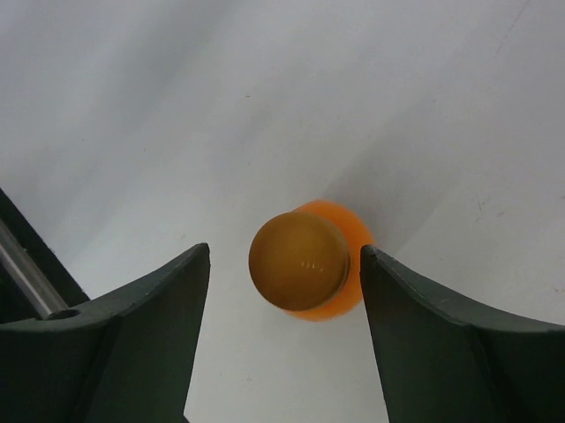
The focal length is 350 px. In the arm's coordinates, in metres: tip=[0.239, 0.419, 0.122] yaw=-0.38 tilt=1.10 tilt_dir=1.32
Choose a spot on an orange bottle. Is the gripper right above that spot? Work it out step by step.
Orange bottle: pixel (305, 257)
Spot straight below the gripper: (283, 252)
Error right in the image ≈ 0.013 m
Error up in the image ≈ -0.003 m
Image right, in the arm's axes = (cos(yaw), sin(yaw)) = (cos(-0.38), sin(-0.38)) = (0.929, -0.371)
Image up, in the arm's axes = (-sin(yaw), cos(yaw)) = (0.371, 0.929)
Move = error right × image right + error up × image up = 0.013 × (0.929, -0.371) + (-0.003) × (0.371, 0.929) = (0.011, -0.008) m
New position = tip + move = (0.239, 0.419) + (0.011, -0.008) = (0.250, 0.411) m
Length of the move = √(0.011² + (-0.008)²) = 0.014 m
Lined up (within 0.02 m)? 0.014 < 0.02, so yes
